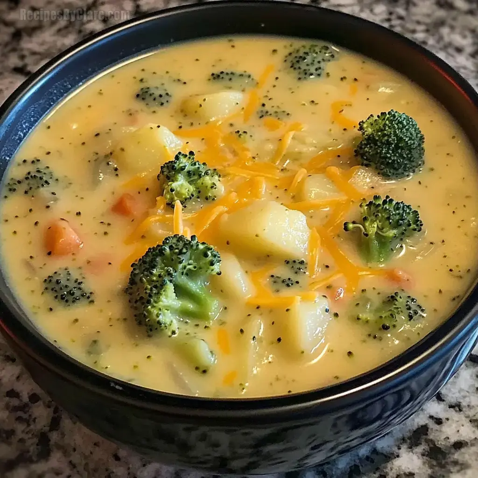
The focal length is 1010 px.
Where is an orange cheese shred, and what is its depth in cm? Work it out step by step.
Pixel: (340, 260)
Edges: (319, 227), (356, 287)
Apparent size = √((356 − 319)² + (287 − 227)²) = 70 px
True size ≈ 2.3 cm
Distance from the camera = focal length × true size / apparent size = 1010 × 2.3 / 70 = 33.2 cm
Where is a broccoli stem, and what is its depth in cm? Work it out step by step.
Pixel: (196, 297)
Edges: (176, 277), (213, 313)
Apparent size = √((213 − 176)² + (313 − 277)²) = 52 px
True size ≈ 1.6 cm
Distance from the camera = focal length × true size / apparent size = 1010 × 1.6 / 52 = 31.1 cm
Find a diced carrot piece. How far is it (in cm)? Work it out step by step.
Pixel: (61, 239)
Edges: (47, 227), (77, 250)
Apparent size = √((77 − 47)² + (250 − 227)²) = 38 px
True size ≈ 1.3 cm
Distance from the camera = focal length × true size / apparent size = 1010 × 1.3 / 38 = 34.6 cm
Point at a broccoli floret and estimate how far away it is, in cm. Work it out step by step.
Pixel: (173, 284)
Edges: (141, 325), (204, 242)
Apparent size = √((204 − 141)² + (325 − 242)²) = 104 px
True size ≈ 3.3 cm
Distance from the camera = focal length × true size / apparent size = 1010 × 3.3 / 104 = 32.0 cm
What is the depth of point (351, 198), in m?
0.355
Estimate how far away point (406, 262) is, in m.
0.335
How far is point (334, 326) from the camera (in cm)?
31.7
